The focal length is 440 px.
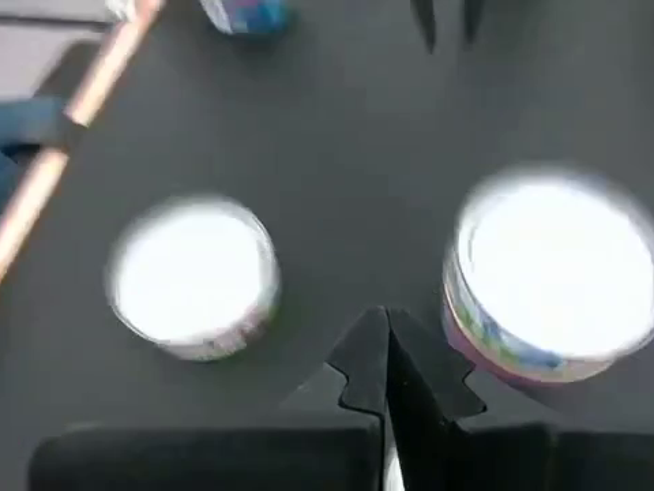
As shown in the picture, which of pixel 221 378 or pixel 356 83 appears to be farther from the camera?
pixel 356 83

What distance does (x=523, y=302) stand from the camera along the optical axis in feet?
0.556

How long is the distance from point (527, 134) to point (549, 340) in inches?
7.79

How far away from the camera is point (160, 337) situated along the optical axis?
21.9cm

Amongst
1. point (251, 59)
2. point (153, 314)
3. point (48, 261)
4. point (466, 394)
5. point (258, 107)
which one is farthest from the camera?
point (251, 59)

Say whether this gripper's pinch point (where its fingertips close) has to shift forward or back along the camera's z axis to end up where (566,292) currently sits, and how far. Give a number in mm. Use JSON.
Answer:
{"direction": "forward", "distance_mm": 62}

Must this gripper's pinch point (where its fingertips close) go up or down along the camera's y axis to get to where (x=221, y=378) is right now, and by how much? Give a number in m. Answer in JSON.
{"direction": "down", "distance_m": 0.052}

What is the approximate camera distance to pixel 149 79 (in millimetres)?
371

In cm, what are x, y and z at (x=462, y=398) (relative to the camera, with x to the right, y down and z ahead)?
(1.9, 2.2, 6.2)

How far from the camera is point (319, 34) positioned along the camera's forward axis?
386 mm

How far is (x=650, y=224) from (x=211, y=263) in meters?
0.266

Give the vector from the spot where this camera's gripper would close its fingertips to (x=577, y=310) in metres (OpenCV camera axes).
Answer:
(0.082, 0.006, 0.058)

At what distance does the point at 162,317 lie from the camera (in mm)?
225

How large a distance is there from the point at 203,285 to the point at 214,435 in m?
0.206

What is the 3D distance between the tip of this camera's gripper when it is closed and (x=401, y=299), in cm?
15.0

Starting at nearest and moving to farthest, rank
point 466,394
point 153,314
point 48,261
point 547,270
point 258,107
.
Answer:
point 466,394
point 547,270
point 153,314
point 48,261
point 258,107

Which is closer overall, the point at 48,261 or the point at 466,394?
the point at 466,394

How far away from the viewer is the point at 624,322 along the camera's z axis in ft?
0.533

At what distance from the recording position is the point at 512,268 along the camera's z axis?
17.7cm

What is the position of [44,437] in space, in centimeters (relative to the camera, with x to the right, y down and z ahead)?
(-14.7, 9.9, 23.2)

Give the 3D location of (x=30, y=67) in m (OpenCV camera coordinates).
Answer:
(-1.188, -0.714, 1.810)

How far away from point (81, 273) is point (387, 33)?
30.4 centimetres

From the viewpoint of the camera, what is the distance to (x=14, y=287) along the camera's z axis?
0.280m

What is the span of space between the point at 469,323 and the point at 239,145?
0.705ft

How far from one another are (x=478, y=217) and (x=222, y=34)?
1.025 feet

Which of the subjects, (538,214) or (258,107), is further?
(258,107)

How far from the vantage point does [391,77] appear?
1.153ft
